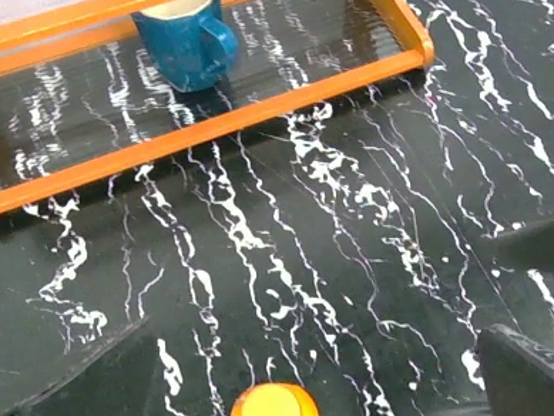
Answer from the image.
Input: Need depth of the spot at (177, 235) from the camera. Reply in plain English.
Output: From where the picture was taken, the spot at (177, 235) is about 54.4 cm away.
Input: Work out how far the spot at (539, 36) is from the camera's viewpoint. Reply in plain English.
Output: The camera sees the spot at (539, 36) at a depth of 65.0 cm.
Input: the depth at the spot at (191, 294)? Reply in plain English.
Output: From the look of it, the spot at (191, 294) is 51.4 cm from the camera.
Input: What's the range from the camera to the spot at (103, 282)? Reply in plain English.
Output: The spot at (103, 282) lies at roughly 52.5 cm from the camera.
